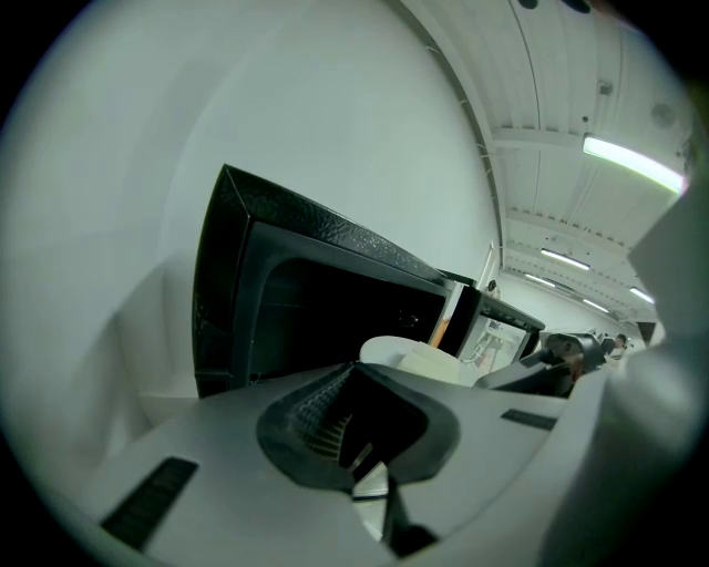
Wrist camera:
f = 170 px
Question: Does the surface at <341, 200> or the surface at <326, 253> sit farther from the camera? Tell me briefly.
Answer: I think the surface at <341, 200>.

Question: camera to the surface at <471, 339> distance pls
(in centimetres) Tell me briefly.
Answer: It's about 28.7 cm away.

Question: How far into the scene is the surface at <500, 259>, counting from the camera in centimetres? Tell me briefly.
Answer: 364.0 cm or so.

